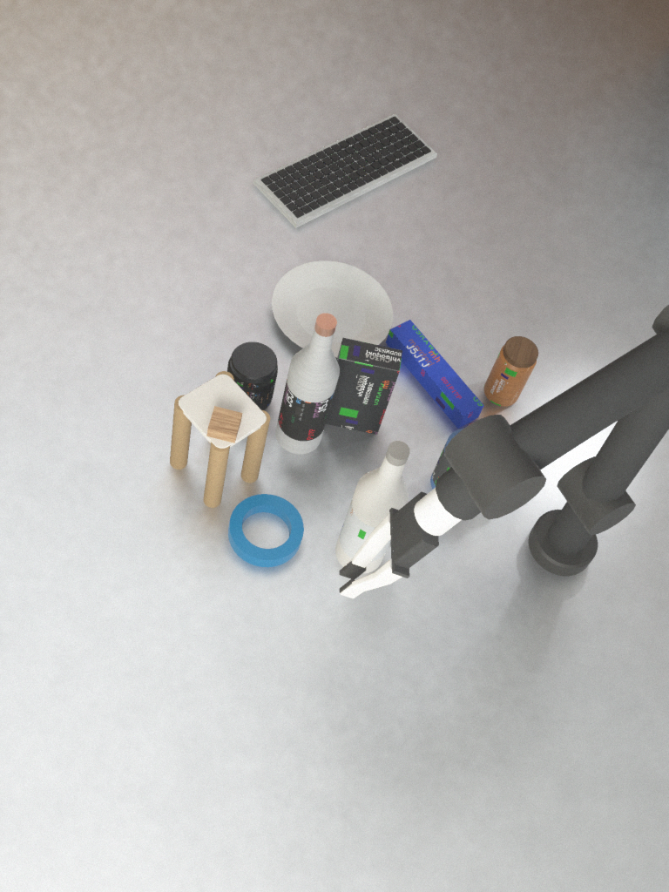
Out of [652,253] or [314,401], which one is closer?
[314,401]

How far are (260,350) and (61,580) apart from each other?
1.560 ft

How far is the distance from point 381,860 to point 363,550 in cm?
43.6

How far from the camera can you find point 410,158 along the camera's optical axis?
2.288 metres

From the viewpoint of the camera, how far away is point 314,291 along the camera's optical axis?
2.088 meters

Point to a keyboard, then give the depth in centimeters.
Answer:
[344, 170], 224.2 centimeters

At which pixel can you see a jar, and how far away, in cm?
[511,371], 193.6 cm

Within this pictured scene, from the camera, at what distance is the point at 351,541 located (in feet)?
5.716

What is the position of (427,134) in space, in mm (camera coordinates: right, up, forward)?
(186, 625, 2357)

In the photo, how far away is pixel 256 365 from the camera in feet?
6.103

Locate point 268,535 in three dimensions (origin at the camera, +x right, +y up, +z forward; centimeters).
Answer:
(-10.2, -13.8, 181.9)

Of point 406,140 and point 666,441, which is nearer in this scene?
point 666,441

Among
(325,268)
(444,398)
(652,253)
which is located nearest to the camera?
(444,398)

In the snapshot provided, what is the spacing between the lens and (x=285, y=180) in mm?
2204

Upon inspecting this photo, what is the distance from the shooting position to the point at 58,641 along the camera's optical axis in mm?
1674

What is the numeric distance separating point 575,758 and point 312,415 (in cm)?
64.0

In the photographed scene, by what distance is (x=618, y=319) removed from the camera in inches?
85.62

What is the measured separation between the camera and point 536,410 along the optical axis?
1337mm

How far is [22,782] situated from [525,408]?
1018 mm
